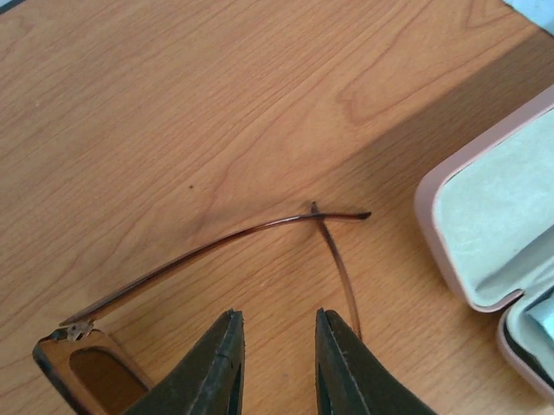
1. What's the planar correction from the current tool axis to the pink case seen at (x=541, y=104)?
105 mm to the right; 53 mm up
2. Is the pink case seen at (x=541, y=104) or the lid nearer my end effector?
lid
